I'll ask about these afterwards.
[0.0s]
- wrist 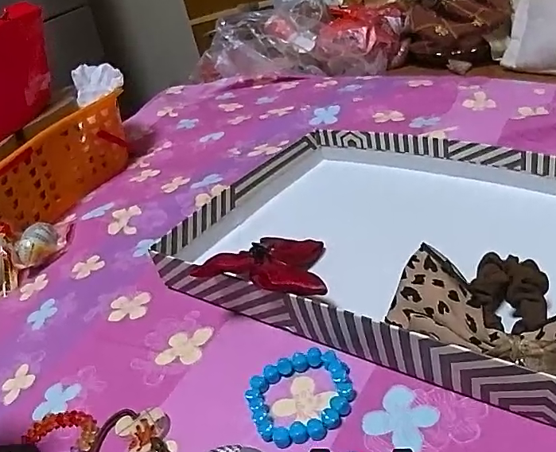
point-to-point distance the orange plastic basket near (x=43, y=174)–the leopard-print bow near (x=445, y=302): 56.1cm
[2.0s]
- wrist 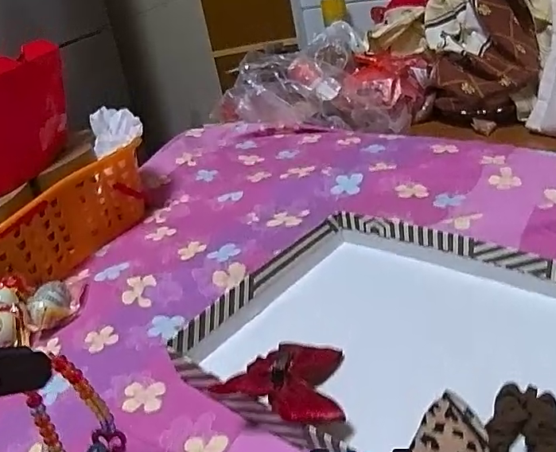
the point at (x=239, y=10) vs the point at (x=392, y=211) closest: The point at (x=392, y=211)
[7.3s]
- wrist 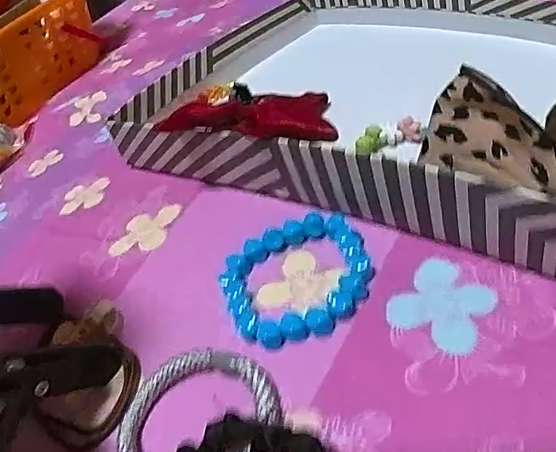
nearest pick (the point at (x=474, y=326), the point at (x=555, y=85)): The point at (x=474, y=326)
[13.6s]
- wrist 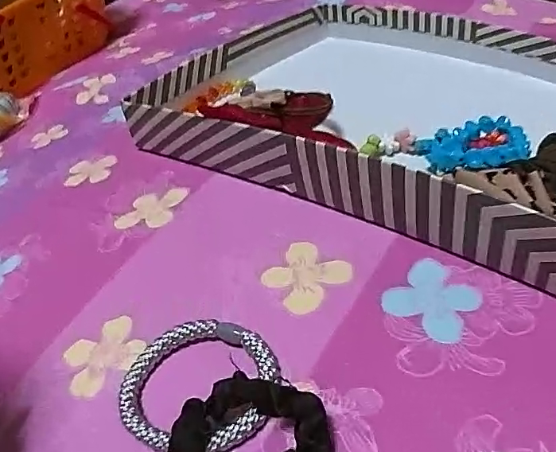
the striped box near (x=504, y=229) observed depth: 17.2cm
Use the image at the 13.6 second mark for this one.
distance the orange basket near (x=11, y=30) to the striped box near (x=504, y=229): 57.8cm
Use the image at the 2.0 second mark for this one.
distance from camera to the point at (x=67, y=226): 62.1cm
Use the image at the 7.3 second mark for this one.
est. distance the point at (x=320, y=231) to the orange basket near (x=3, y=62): 50.9cm
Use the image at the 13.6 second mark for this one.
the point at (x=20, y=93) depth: 54.7cm
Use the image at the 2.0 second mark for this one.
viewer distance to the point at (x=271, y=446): 30.0cm
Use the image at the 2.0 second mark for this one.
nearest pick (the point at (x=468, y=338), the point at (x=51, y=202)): The point at (x=468, y=338)
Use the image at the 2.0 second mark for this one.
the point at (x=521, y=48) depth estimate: 85.8cm
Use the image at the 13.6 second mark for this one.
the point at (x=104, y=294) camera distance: 22.2cm
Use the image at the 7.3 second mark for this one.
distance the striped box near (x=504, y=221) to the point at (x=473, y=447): 7.6cm
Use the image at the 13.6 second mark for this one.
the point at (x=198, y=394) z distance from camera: 16.8cm
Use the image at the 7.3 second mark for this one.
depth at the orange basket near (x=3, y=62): 50.7cm
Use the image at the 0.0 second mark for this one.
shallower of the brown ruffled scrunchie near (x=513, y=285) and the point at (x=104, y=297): The brown ruffled scrunchie near (x=513, y=285)
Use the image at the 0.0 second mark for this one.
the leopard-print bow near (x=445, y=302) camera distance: 23.8cm
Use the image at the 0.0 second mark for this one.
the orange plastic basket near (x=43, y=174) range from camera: 61.2cm
